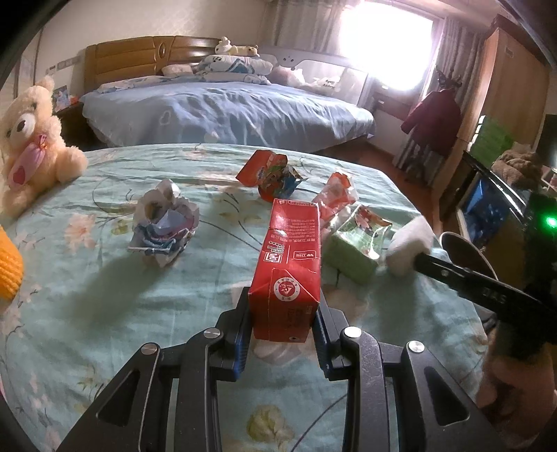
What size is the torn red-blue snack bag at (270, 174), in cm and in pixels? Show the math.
Actual size: about 5.5 cm
Edges: (258, 192), (285, 155)
Size in pixels = sqrt((285 - 258)^2 + (192 - 155)^2) = 46 px
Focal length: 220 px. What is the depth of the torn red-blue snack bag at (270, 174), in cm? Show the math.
Distance = focal length * actual size / size in pixels = 220 * 5.5 / 46 = 26.3 cm
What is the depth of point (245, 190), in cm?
26.5
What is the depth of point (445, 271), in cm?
14.2
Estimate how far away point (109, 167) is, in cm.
25.3
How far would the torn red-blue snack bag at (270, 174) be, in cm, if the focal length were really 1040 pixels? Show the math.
Distance = focal length * actual size / size in pixels = 1040 * 5.5 / 46 = 124.3 cm
